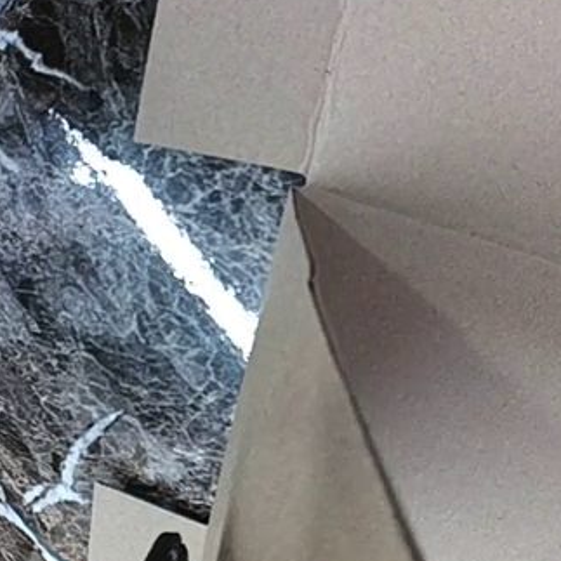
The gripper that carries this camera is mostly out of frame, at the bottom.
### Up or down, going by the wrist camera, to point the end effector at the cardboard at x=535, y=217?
up

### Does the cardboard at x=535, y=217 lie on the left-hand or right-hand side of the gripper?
right

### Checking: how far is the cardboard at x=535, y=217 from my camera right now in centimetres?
11.7

